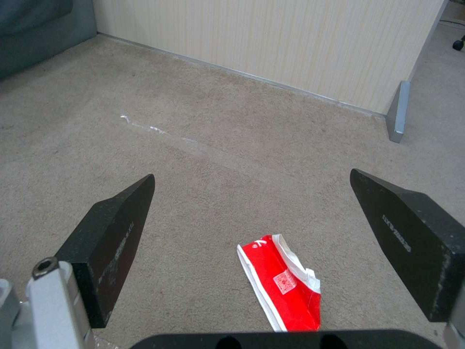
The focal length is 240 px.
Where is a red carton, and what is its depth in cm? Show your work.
Position in the image: (283, 286)
Edge pixels: (257, 297), (312, 270)
Size in pixels = sqrt((312 - 257)^2 + (297 - 270)^2) = 61 px
True size ≈ 9.8 cm
Depth = focal length * true size / size in pixels = 240 * 9.8 / 61 = 38.6 cm
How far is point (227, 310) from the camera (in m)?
0.388
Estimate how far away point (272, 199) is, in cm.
55.8
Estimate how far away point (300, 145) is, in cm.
71.1
